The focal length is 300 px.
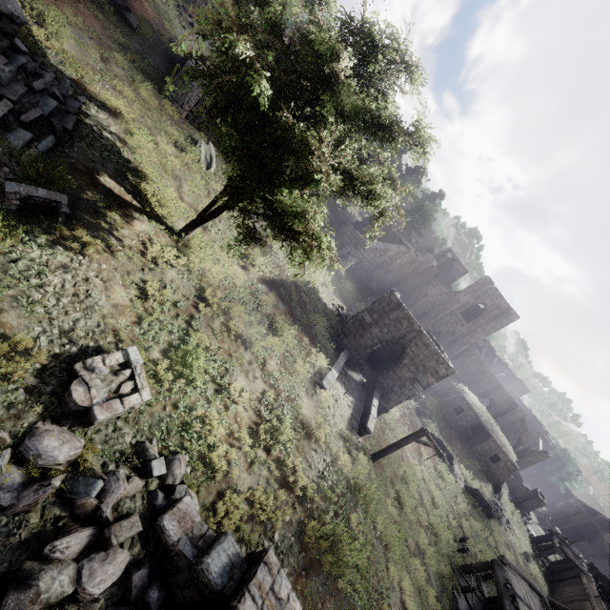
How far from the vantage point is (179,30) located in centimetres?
2492

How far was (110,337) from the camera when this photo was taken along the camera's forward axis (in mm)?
7691

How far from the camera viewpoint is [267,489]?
9.48m

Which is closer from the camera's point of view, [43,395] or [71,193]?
[43,395]

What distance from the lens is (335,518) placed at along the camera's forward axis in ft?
34.3

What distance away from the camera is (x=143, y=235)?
1047cm

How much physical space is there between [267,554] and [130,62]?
22.1 meters

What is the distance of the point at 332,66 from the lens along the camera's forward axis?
25.4 feet

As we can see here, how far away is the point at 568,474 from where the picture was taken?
2837 inches

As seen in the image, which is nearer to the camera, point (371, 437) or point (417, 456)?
point (371, 437)

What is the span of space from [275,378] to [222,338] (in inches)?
111

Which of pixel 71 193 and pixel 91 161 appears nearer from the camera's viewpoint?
pixel 71 193

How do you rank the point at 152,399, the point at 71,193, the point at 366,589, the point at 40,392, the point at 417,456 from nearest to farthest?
the point at 40,392 < the point at 152,399 < the point at 71,193 < the point at 366,589 < the point at 417,456

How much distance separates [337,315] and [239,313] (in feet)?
41.6

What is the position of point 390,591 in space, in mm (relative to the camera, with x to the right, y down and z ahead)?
(2950, 9904, 10547)

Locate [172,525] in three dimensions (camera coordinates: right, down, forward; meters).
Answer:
(-2.66, 4.41, 6.09)

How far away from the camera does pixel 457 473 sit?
82.7 feet

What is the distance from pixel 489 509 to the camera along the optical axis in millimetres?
24734

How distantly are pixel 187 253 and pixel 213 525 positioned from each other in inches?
368

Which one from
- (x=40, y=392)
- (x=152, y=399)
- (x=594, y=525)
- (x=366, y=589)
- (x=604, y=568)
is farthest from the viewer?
(x=594, y=525)

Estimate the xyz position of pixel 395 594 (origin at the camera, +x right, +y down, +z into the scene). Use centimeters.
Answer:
(329, 1056, 1113)

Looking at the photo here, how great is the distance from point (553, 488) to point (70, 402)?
96.2 m

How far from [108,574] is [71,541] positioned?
0.85 metres
